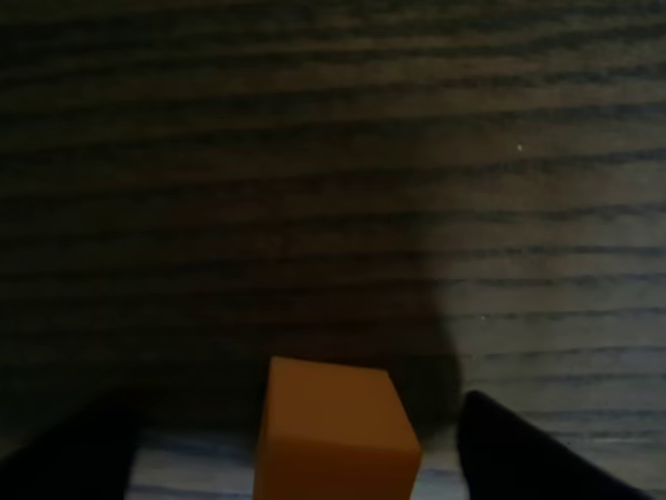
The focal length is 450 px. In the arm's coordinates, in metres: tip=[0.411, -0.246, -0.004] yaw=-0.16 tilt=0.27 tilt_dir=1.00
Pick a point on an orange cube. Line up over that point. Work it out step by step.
Orange cube: at (339, 449)
Going straight down, the gripper lands at: (291, 405)
Error right in the picture: about 0.006 m
Error up in the picture: about 0.010 m (measured parallel to the ground, though from here the point appears below the landing spot)
Picture right, in the arm's axes = (cos(yaw), sin(yaw)) = (cos(-0.16), sin(-0.16)) = (0.987, -0.159)
Picture up, in the arm's axes = (-sin(yaw), cos(yaw)) = (0.159, 0.987)
Move = error right * picture right + error up * picture up = 0.006 * (0.987, -0.159) + 0.010 * (0.159, 0.987) = (0.008, 0.009) m
New position = tip + move = (0.411, -0.246) + (0.008, 0.009) = (0.419, -0.237) m
Distance to move = sqrt(0.008^2 + 0.009^2) = 0.012 m
Already lined up (within 0.02 m)? 0.012 < 0.02, so yes
